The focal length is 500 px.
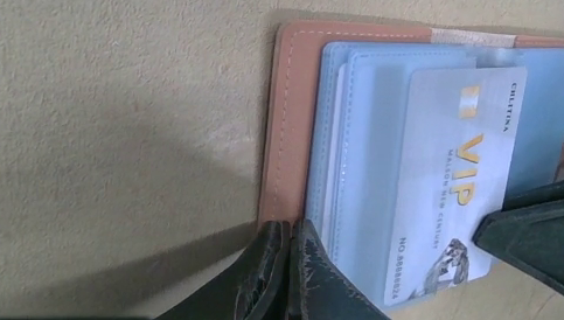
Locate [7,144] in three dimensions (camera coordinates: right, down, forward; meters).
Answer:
(-0.058, -0.003, 0.111)

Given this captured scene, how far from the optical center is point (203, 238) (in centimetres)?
14.4

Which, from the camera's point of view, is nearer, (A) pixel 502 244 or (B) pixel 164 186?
(B) pixel 164 186

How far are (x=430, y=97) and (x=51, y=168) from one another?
10.9cm

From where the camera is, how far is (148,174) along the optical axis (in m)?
0.129

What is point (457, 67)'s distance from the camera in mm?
161

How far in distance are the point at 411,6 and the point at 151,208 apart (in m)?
0.100

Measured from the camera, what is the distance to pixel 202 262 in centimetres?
14.6

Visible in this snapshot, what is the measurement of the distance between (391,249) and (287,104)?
65 millimetres

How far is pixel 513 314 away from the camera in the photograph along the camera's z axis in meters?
0.259

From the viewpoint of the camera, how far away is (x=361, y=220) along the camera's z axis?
0.159 meters

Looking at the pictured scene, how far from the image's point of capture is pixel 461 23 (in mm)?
171

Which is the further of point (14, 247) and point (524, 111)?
point (524, 111)

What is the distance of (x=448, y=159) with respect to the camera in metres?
0.170

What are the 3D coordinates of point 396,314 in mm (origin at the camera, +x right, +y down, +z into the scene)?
(47, 63, 204)

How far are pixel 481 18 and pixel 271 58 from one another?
8.8cm

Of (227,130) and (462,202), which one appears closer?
(227,130)

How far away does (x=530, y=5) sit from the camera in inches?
7.38

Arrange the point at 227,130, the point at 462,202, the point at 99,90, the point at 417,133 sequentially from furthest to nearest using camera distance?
1. the point at 462,202
2. the point at 417,133
3. the point at 227,130
4. the point at 99,90

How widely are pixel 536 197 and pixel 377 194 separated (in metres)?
0.078

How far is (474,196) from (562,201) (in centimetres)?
3.1

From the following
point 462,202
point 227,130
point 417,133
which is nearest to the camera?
point 227,130

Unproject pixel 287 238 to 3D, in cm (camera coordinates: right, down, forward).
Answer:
(0.2, 1.9, 12.5)
